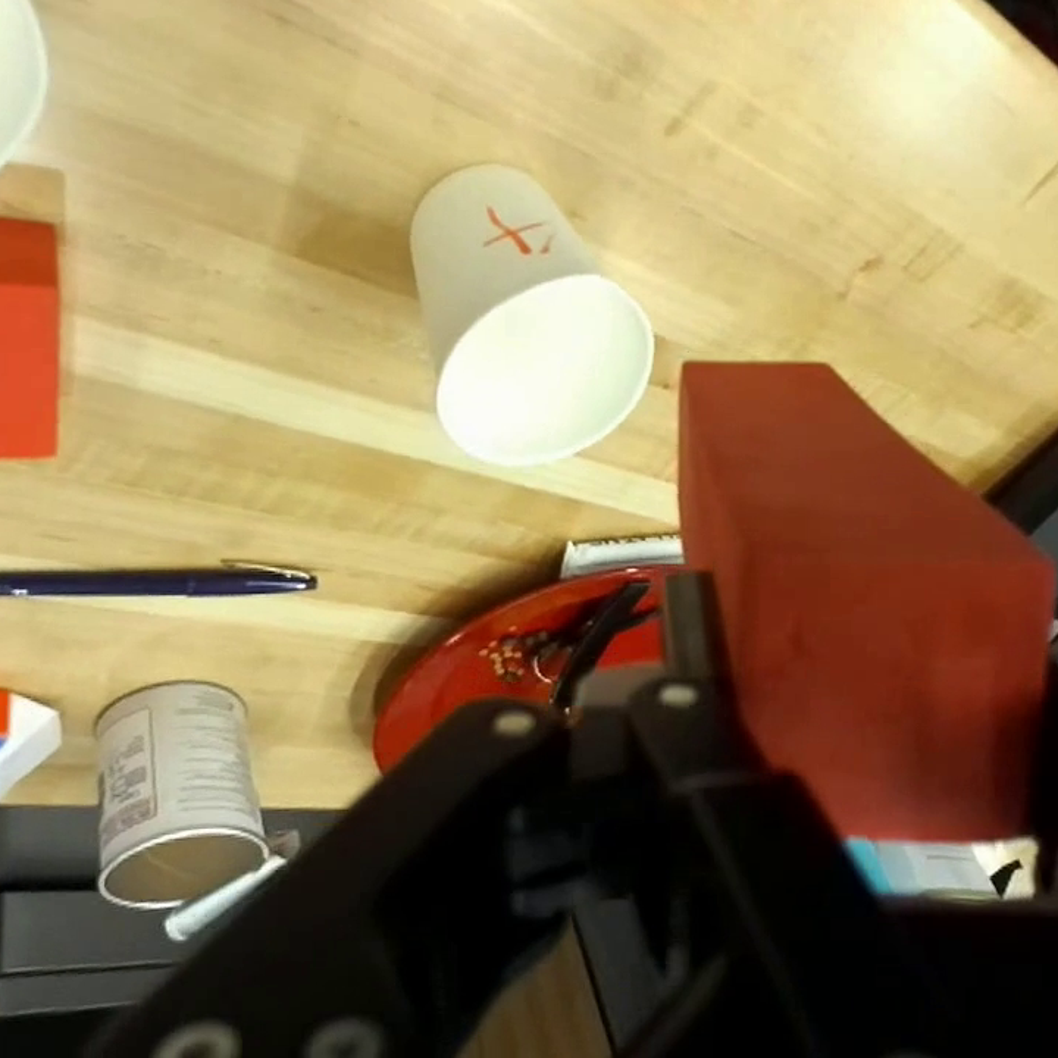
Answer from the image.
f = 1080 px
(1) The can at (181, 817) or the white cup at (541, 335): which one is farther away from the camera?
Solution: the can
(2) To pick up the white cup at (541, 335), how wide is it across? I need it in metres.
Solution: ~0.067 metres
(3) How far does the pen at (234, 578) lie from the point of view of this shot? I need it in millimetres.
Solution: ~505 millimetres
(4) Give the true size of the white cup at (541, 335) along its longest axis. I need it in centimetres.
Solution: ~10.5 centimetres
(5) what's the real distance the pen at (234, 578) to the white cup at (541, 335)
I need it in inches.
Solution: ~9.4 inches
